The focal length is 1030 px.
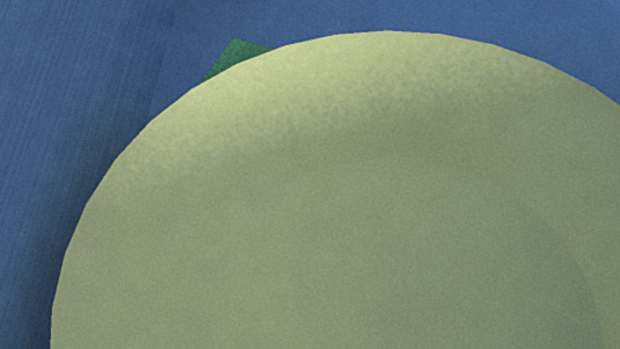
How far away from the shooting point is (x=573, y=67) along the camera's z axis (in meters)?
0.460

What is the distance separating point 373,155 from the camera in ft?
1.362

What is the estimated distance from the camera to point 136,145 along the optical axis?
402 millimetres

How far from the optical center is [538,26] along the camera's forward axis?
1.573ft

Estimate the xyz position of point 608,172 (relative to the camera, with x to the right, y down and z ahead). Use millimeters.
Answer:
(114, -1, 402)

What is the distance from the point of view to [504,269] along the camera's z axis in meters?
0.391

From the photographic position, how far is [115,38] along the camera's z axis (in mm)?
488

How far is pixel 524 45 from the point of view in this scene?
0.475 metres

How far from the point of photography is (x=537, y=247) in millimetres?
395

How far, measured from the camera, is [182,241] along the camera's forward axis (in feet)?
1.281
